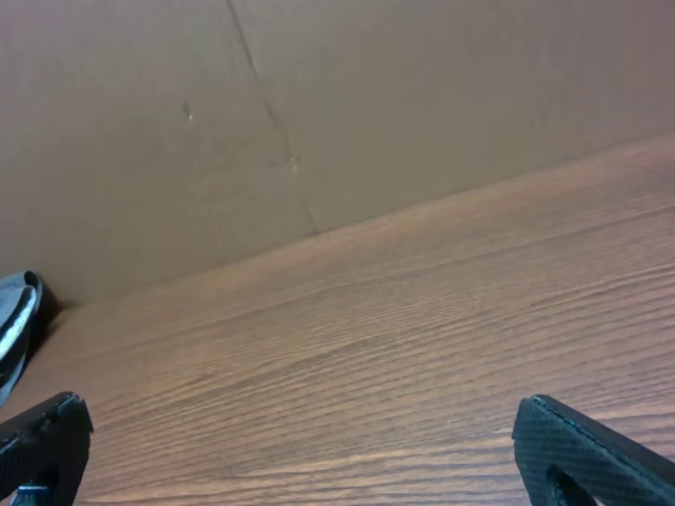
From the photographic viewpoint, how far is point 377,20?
52.1 centimetres

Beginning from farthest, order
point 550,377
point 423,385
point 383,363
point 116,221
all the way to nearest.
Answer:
point 116,221 > point 383,363 > point 423,385 > point 550,377

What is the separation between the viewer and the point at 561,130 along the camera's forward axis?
58.0cm

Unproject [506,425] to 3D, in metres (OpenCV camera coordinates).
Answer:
(0.106, 0.108, 0.295)

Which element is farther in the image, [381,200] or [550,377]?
[381,200]

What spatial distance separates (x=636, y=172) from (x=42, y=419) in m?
0.59

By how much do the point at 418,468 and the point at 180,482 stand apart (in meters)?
0.18

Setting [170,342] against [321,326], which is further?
[170,342]

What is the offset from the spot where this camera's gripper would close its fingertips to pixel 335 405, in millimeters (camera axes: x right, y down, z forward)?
(6, 84, 260)

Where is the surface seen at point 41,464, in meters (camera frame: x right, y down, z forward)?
(-0.051, 0.037, 0.075)

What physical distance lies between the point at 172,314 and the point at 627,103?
24.32 inches

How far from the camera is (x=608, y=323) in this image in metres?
0.34

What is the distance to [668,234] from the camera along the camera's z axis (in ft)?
1.34

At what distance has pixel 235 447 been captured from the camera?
1.142ft

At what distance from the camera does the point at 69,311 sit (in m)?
0.71

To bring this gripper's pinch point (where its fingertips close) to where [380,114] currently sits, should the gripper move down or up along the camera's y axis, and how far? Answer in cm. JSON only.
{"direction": "up", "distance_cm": 20.7}

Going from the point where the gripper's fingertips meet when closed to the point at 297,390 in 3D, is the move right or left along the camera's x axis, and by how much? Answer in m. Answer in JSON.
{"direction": "left", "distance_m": 0.026}

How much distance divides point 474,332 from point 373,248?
0.21m

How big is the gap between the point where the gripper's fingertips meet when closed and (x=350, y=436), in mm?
249

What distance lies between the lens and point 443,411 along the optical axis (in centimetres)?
31.9

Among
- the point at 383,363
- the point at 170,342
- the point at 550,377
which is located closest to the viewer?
the point at 550,377

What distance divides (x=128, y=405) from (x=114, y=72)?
39.9 cm

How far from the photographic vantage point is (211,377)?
43.6 centimetres

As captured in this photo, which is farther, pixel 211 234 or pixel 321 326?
pixel 211 234

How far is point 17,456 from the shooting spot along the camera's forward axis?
6.8cm

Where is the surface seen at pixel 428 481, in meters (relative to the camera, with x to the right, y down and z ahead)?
(0.054, 0.137, 0.277)

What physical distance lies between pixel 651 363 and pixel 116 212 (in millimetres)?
629
